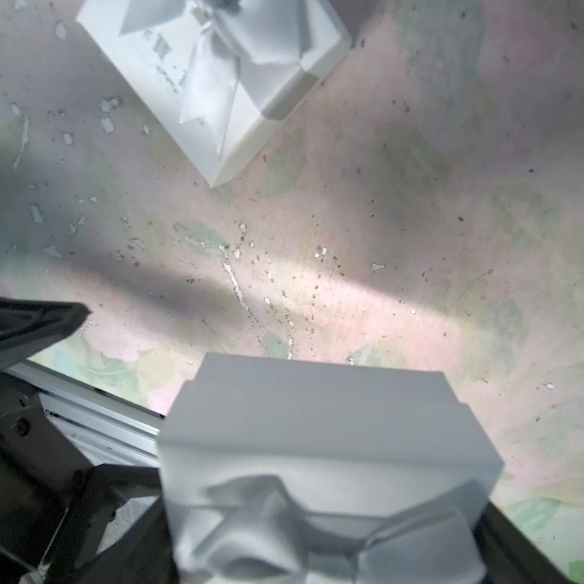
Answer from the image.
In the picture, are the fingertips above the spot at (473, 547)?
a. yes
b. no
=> a
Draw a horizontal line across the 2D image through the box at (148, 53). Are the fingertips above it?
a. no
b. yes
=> a
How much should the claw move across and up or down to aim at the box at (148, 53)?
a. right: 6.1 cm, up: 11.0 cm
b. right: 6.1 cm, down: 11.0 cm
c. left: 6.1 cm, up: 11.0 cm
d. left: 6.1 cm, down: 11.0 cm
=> c
